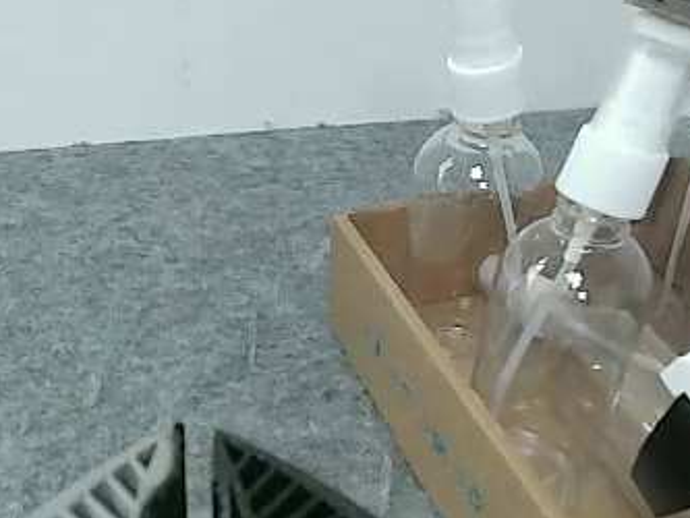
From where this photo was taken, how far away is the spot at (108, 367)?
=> Close to 35.1 centimetres.
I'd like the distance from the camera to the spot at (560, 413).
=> Close to 30.7 centimetres.
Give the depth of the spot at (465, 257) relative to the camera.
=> Roughly 35.2 centimetres from the viewpoint.
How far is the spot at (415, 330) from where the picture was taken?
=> Estimated at 29.3 centimetres.
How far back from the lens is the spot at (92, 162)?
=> The camera is 47.2 centimetres from the spot at (92, 162).
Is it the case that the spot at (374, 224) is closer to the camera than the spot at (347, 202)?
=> yep
